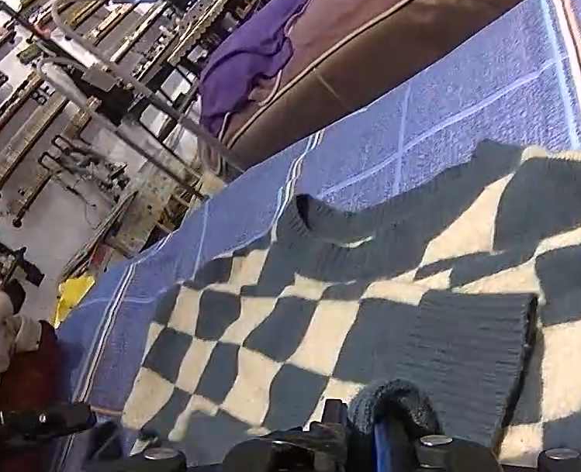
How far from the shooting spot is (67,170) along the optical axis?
344.5cm

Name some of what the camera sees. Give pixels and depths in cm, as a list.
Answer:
- sweater (360, 293): 31.0 cm

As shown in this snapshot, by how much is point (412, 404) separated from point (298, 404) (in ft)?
0.615

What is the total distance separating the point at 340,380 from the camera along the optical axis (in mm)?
278

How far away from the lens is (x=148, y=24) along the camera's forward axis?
4458mm

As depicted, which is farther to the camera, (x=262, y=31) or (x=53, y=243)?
(x=53, y=243)

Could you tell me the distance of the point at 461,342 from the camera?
22.6 cm

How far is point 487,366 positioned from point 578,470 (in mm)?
136

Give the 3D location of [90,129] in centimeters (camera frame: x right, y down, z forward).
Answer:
(-133.2, -71.3, 371.4)

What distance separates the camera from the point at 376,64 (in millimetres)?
823

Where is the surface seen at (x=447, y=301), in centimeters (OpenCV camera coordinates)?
(6.7, 2.8, 24.7)

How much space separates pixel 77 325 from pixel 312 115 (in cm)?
47.3

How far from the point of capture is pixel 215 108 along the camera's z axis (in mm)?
1055

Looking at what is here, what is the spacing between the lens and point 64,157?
3470 millimetres

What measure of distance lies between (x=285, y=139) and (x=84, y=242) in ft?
8.549

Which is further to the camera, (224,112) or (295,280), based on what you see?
(224,112)

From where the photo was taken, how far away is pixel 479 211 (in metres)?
0.275

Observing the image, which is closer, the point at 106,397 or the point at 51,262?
the point at 106,397
